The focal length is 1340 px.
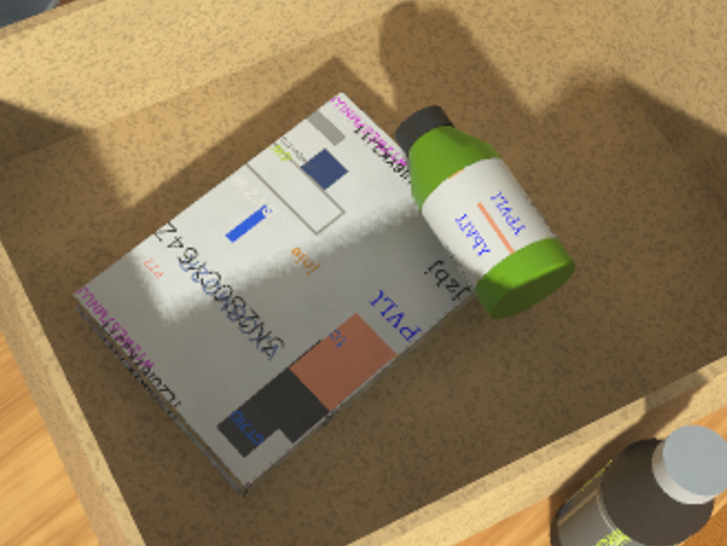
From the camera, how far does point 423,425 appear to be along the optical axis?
710 mm

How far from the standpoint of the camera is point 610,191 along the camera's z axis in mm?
789

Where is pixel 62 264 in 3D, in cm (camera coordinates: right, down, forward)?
(-16.2, -0.4, 71.4)

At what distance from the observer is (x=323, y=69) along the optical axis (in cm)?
79.3

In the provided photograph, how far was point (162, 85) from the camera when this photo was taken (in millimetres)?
752

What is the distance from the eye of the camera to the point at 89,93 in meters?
0.718

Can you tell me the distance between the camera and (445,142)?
0.709m

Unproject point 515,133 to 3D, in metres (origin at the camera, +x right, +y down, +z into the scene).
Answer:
(0.087, -0.081, 0.795)

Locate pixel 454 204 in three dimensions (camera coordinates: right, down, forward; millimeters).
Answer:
(45, -35, 696)

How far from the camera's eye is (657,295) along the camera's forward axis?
765mm

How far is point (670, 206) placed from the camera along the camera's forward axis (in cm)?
79.1

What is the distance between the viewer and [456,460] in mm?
705
